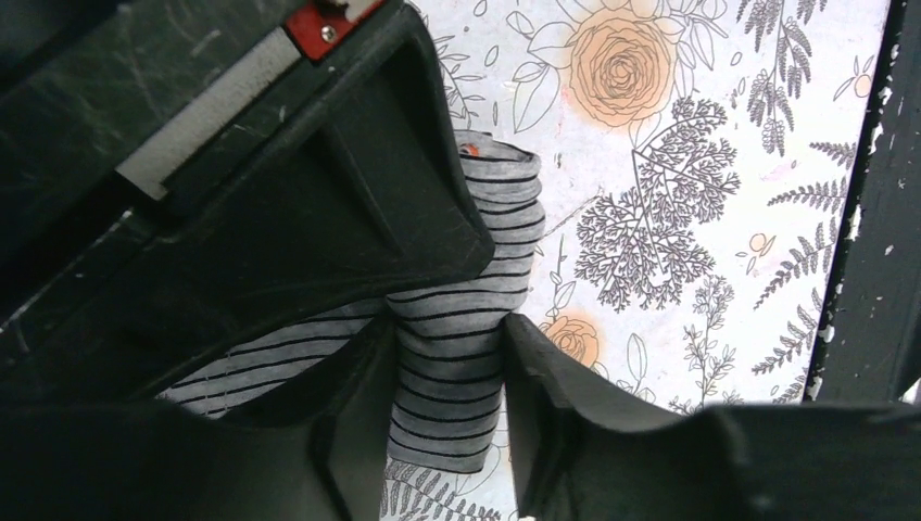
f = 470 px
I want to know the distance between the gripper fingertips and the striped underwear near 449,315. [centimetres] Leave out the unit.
1.9
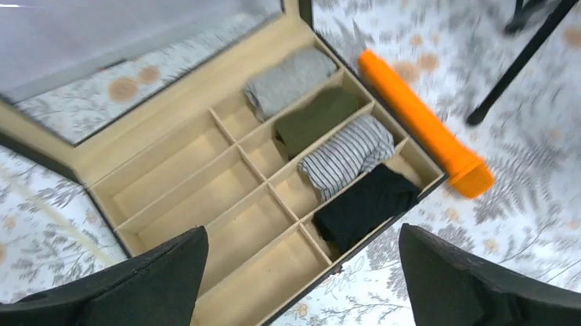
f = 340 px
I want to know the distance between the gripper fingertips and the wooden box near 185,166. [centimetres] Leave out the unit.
31.2
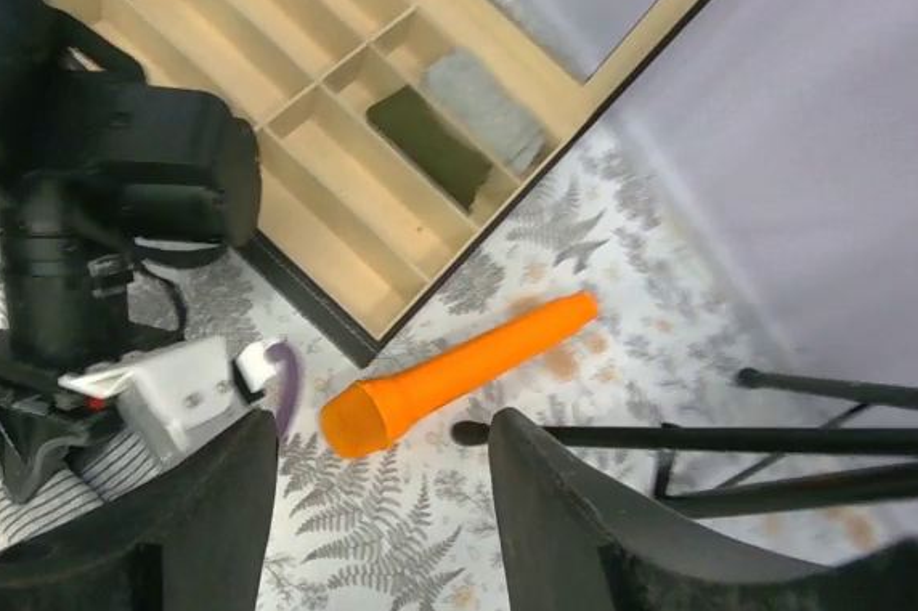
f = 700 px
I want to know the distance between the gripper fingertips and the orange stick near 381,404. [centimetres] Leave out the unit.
29.3
